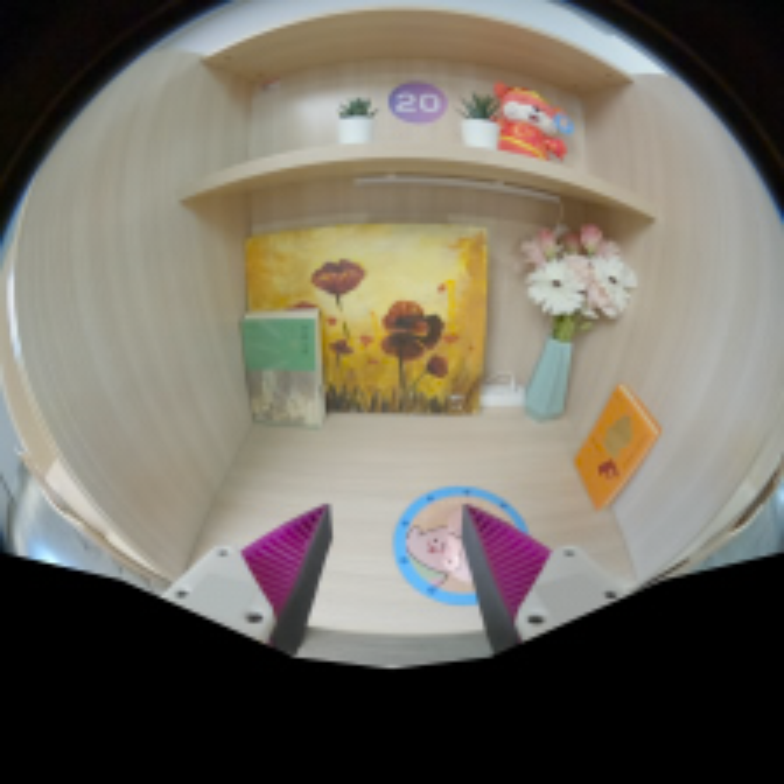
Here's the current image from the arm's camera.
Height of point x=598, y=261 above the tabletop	38.0 centimetres
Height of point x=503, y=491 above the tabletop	0.0 centimetres
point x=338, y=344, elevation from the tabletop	15.9 centimetres
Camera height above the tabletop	43.1 centimetres
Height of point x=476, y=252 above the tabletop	34.6 centimetres
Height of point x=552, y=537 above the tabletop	0.0 centimetres
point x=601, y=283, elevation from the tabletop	34.8 centimetres
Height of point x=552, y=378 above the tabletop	12.5 centimetres
